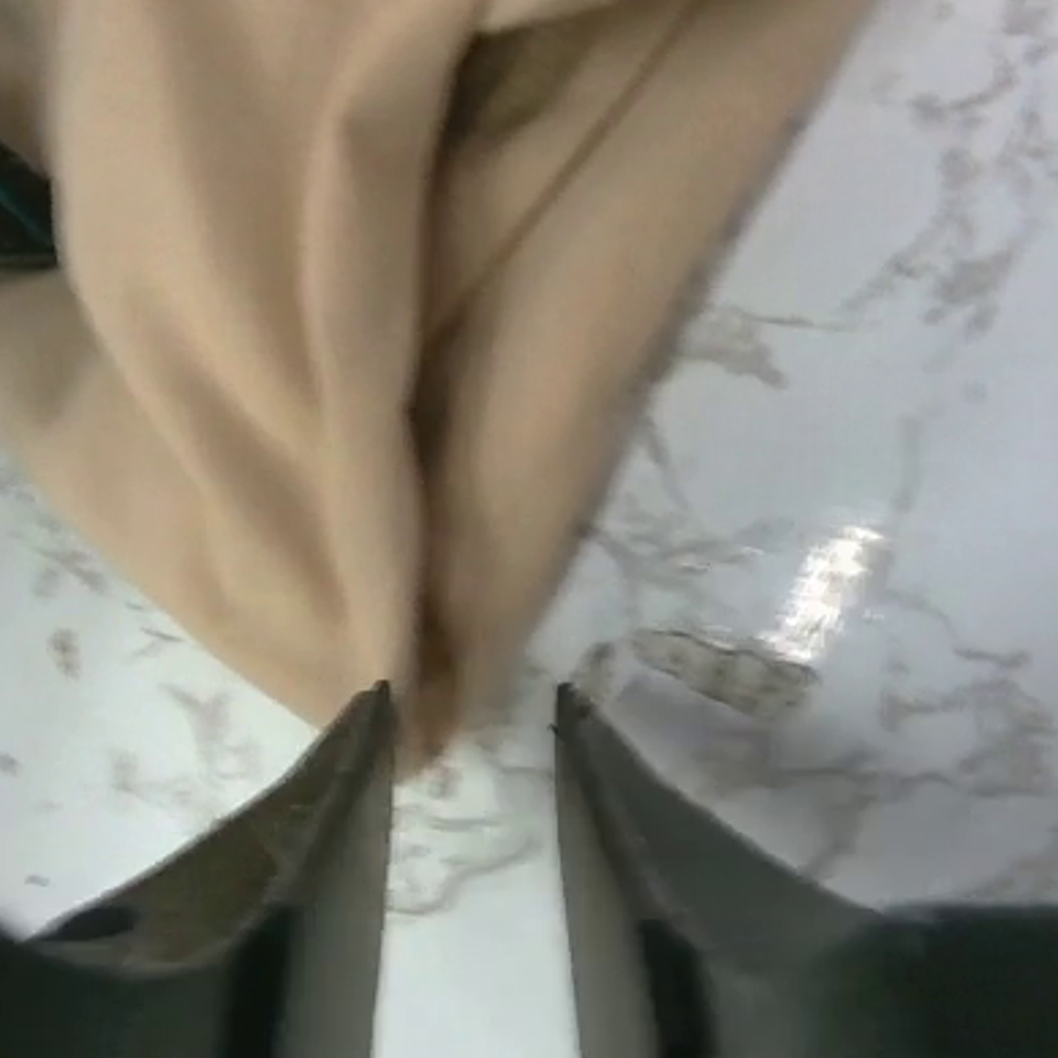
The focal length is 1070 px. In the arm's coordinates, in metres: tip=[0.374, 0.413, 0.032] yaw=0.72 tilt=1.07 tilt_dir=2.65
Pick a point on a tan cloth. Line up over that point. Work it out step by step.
Tan cloth: at (398, 178)
Going straight down, the gripper lands at: (536, 717)
Offset right in the picture ≈ -0.003 m
Offset up in the picture ≈ 0.076 m
Picture right, in the arm's axes = (cos(yaw), sin(yaw)) = (cos(0.72), sin(0.72)) = (0.752, 0.659)
Picture up, in the arm's axes = (-sin(yaw), cos(yaw)) = (-0.659, 0.752)
Move = offset right × picture right + offset up × picture up = -0.003 × (0.752, 0.659) + 0.076 × (-0.659, 0.752) = (-0.052, 0.055) m
New position = tip + move = (0.374, 0.413) + (-0.052, 0.055) = (0.322, 0.468) m
Distance to move = √((-0.052)² + 0.055²) = 0.076 m
Lined up before moving (within 0.02 m)? 0.076 ≥ 0.02, so no
